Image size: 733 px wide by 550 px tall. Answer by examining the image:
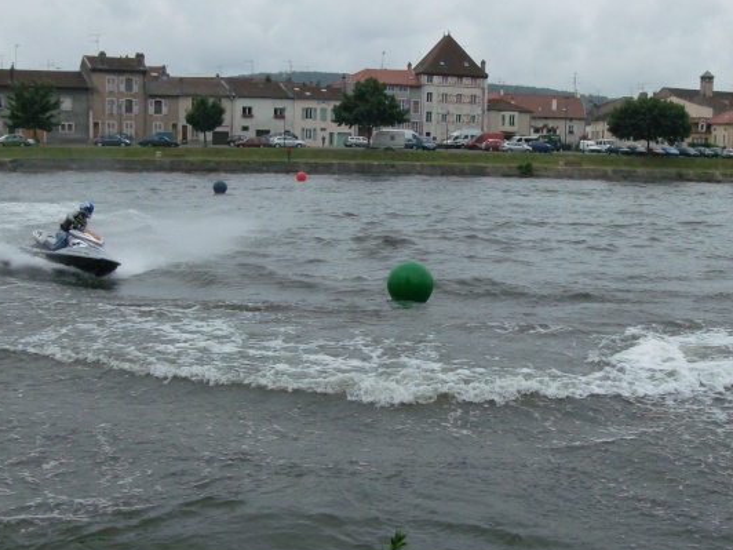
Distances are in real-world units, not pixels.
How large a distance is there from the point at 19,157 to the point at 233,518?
71.2 meters

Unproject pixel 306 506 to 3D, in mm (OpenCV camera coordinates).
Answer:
(-592, 2290, 9854)

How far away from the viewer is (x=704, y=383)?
577 inches

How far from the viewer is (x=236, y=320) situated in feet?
62.4

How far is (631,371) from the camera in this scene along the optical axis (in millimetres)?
15248

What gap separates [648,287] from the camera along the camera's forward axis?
80.7 ft

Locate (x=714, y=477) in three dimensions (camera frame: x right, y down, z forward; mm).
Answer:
(3797, 2211, 10813)

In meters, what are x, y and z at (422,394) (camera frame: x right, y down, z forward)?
(0.77, 1.65, 13.68)

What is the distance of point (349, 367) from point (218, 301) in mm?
6824

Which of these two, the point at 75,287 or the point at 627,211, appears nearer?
the point at 75,287

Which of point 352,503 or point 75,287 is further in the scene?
point 75,287

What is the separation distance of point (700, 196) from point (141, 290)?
49.6 m

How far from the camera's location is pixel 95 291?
74.9 feet

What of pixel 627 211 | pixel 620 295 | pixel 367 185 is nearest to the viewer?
pixel 620 295

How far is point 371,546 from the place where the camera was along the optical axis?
897cm

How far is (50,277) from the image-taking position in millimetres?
24703

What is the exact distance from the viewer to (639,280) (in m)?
25.8

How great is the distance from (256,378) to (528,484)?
521 centimetres

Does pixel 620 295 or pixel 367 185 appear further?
pixel 367 185

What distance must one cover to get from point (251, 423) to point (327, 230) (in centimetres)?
2474

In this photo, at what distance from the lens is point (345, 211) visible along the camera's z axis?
45811 mm

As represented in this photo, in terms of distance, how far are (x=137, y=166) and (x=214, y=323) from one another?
59842mm

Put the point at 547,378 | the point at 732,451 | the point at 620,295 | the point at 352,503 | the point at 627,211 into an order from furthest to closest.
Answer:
the point at 627,211, the point at 620,295, the point at 547,378, the point at 732,451, the point at 352,503
